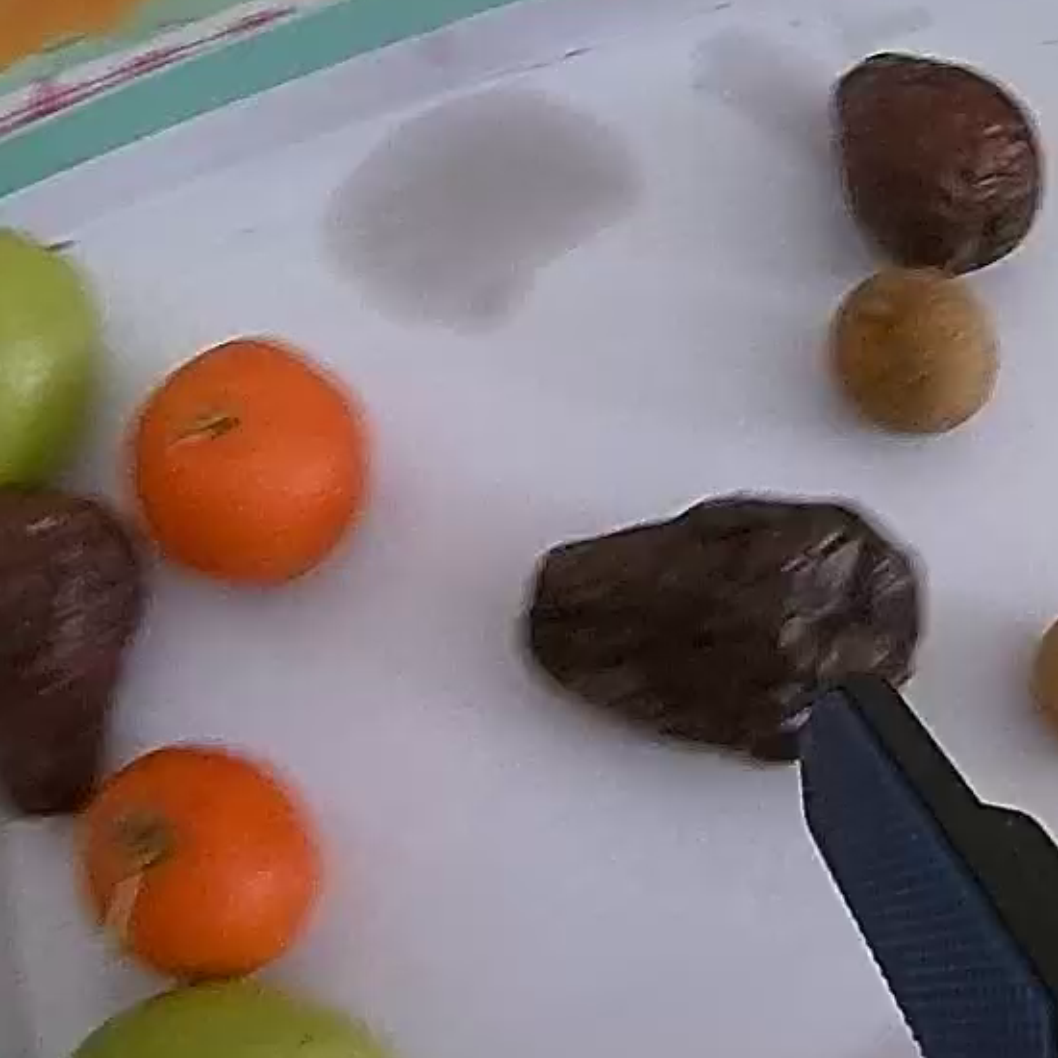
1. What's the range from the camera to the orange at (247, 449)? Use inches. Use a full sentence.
The camera sees the orange at (247, 449) at a depth of 6.8 inches.
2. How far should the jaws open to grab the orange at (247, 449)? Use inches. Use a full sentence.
The orange at (247, 449) has a width of 1.4 inches.
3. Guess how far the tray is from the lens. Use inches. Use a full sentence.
The tray appears at a camera distance of 8.4 inches.
